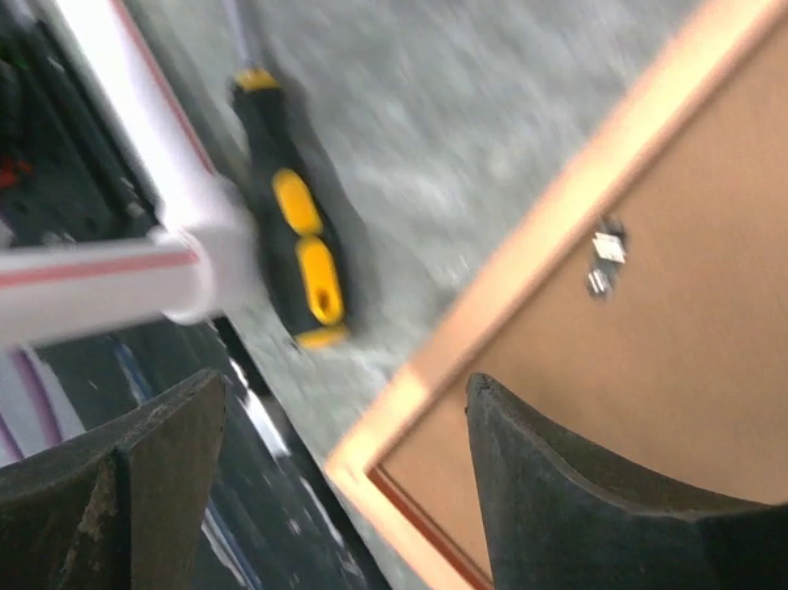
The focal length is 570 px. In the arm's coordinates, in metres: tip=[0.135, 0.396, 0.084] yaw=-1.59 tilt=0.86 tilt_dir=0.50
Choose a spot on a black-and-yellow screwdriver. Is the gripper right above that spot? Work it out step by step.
Black-and-yellow screwdriver: at (299, 242)
Spot straight below the gripper: (424, 347)
Offset right in the picture ≈ -0.044 m
Offset up in the picture ≈ 0.034 m
Picture right, in the arm's axes = (cos(yaw), sin(yaw)) = (cos(-1.59), sin(-1.59)) = (-0.019, -1.000)
Picture up, in the arm's axes = (-sin(yaw), cos(yaw)) = (1.000, -0.019)
Move = offset right · picture right + offset up · picture up = -0.044 · (-0.019, -1.000) + 0.034 · (1.000, -0.019) = (0.035, 0.043) m
Target = tip + move = (0.135, 0.396) + (0.035, 0.043) = (0.170, 0.439) m
Length of the move = √(0.035² + 0.043²) = 0.055 m
Lined up (within 0.02 m)? 0.055 ≥ 0.02, so no
